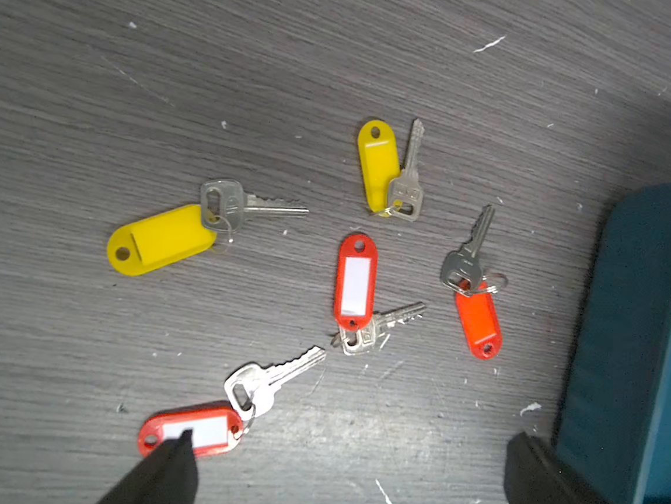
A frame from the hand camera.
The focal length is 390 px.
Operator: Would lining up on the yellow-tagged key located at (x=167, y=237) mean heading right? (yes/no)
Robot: No
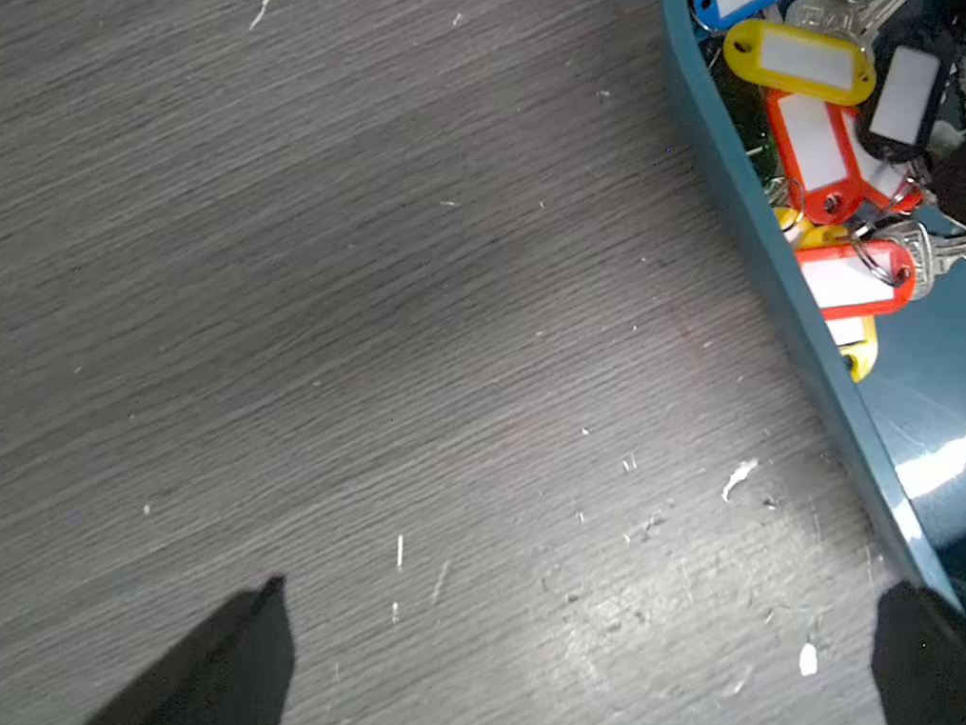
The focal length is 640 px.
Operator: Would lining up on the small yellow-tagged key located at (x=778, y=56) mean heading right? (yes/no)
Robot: Yes
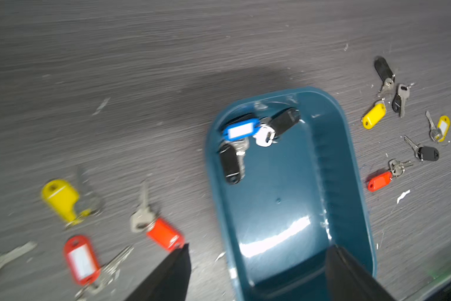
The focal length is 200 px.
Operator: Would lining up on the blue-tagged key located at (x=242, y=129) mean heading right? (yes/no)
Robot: No
